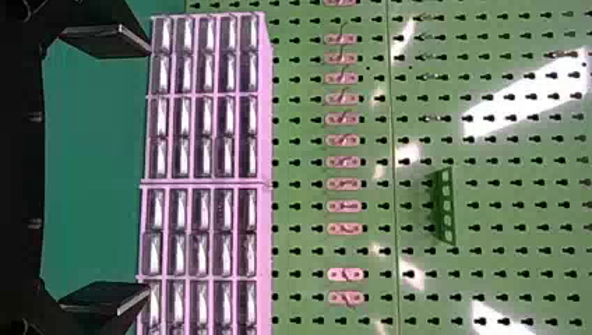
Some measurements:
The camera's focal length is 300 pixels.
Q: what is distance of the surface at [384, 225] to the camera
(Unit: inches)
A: 26.4in
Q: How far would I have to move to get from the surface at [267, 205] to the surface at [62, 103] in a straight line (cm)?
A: 36.8cm
